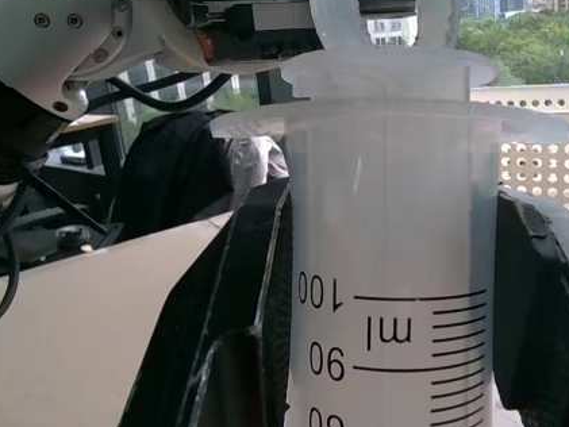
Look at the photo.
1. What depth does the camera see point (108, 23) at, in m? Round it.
Depth: 0.22 metres.
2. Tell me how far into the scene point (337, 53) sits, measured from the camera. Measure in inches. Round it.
I'd say 3 inches.
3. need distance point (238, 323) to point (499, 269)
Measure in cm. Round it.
About 4 centimetres apart.
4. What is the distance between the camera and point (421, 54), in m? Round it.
Roughly 0.08 metres from the viewpoint.
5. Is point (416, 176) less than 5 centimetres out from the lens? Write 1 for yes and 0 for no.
0
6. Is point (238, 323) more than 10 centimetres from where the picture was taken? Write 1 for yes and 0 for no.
0
